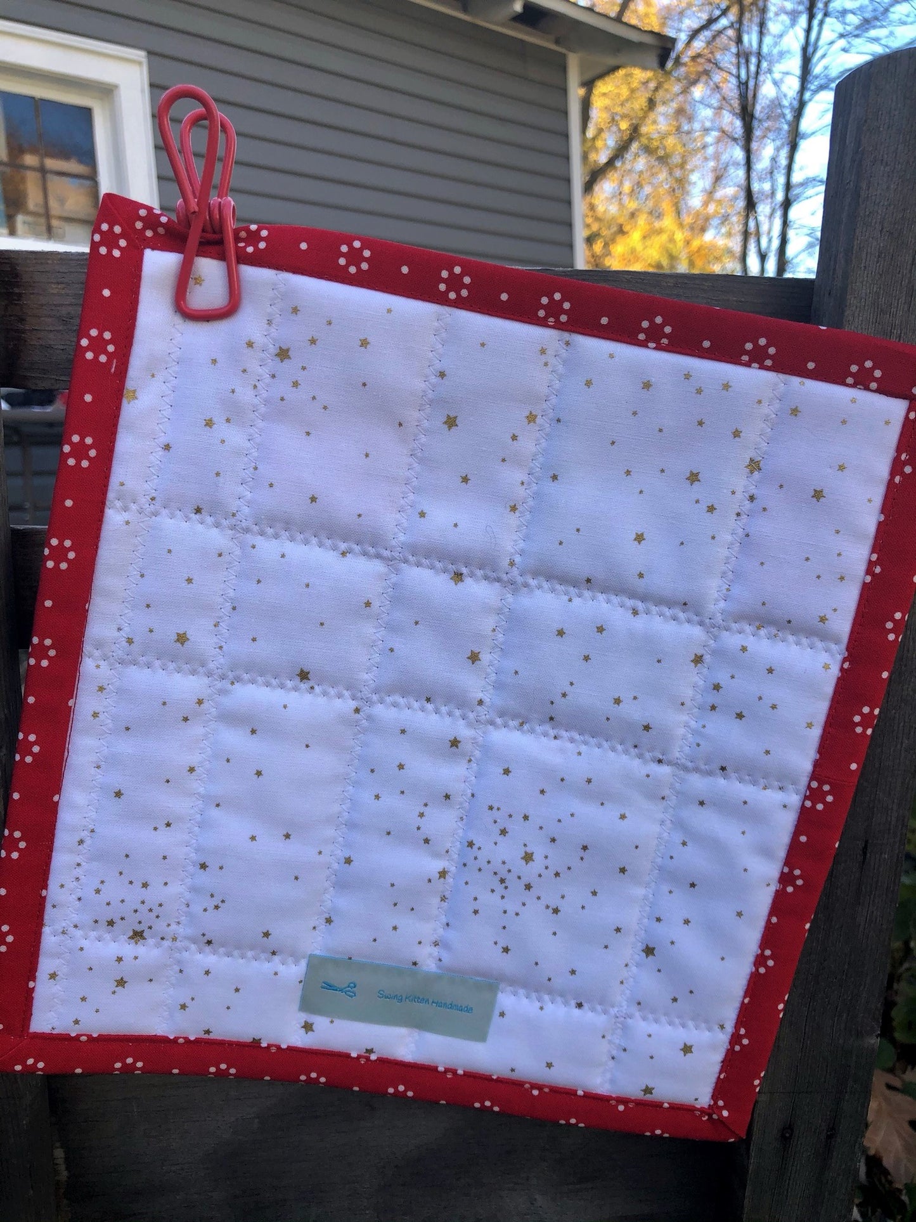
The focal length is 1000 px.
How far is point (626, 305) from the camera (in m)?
0.252
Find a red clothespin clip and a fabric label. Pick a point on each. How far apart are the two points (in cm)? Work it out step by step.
Red clothespin clip: at (198, 195), depth ~ 23.6 cm
Fabric label: at (399, 996), depth ~ 27.6 cm
Offset in the image plane ~ 21.0 cm
Depth offset = 27.6 - 23.6 = 4.0 cm
Straight-line distance = sqrt(offset in the image plane**2 + depth offset**2) = sqrt(21.0**2 + 4.0**2) = 21.4 cm
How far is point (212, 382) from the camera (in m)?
0.247
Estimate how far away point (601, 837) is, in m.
0.270
